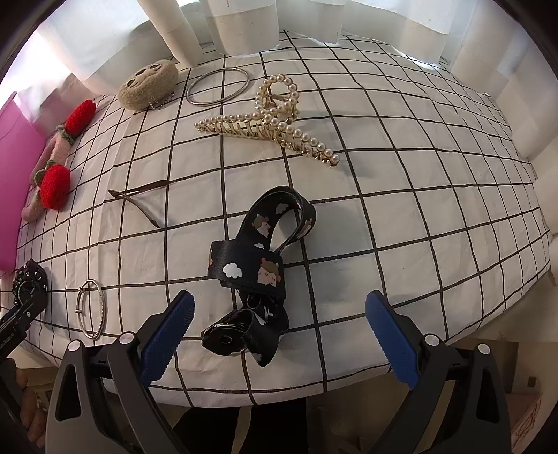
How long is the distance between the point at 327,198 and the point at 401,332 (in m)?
0.10

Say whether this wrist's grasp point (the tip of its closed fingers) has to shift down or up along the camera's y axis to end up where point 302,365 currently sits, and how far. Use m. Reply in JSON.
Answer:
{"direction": "down", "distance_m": 0.038}

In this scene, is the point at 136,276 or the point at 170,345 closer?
the point at 170,345

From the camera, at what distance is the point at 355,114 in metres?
0.16

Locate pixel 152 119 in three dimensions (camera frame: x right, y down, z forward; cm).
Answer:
(-13.9, -12.8, 17.9)

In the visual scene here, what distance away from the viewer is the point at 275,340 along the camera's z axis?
97mm

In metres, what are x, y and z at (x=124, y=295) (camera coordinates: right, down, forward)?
(-0.116, 0.044, 0.125)

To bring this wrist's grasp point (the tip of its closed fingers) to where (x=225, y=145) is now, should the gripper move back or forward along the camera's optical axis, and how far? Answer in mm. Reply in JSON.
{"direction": "forward", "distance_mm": 28}

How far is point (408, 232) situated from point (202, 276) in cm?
14.0

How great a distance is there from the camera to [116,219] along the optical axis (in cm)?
14.5

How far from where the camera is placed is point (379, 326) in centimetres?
8.8

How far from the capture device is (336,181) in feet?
0.47

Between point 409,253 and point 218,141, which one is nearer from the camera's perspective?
point 409,253

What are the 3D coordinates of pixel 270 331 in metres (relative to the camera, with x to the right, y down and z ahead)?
(-0.005, 0.046, 0.097)

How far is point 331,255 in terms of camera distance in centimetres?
12.9

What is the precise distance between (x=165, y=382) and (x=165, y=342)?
0.238 feet

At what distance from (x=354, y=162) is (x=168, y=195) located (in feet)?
0.47

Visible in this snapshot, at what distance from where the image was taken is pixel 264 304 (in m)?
0.11

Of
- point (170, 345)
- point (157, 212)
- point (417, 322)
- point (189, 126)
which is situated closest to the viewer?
point (170, 345)

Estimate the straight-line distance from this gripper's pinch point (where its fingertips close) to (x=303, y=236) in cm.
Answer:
3.9

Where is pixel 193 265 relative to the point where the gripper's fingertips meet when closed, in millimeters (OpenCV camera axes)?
(-57, -18, 1)

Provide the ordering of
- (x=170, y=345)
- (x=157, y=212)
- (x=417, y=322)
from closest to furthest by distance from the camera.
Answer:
(x=170, y=345)
(x=417, y=322)
(x=157, y=212)

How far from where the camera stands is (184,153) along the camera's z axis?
0.519 feet

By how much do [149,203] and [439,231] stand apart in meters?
0.22

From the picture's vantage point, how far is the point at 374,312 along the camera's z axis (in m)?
0.10

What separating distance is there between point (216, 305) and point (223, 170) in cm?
9.5

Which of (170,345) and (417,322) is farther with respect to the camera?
(417,322)
